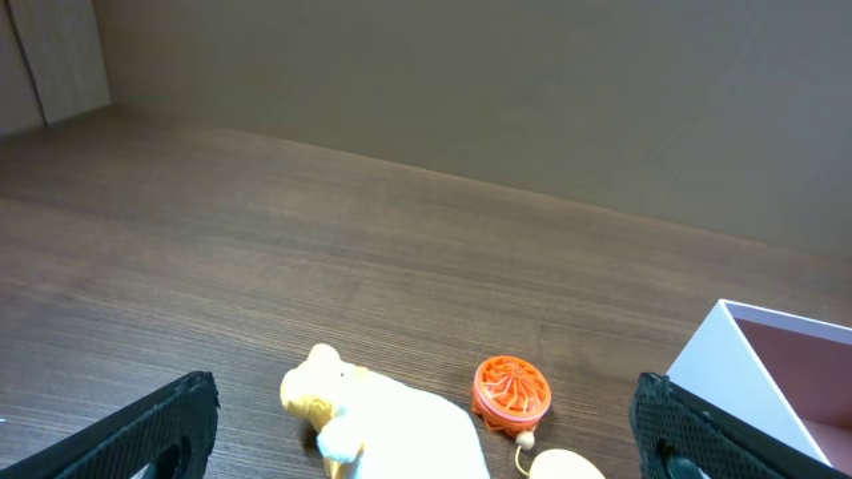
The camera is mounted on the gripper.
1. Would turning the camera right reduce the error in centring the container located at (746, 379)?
yes
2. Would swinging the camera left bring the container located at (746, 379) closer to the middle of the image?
no
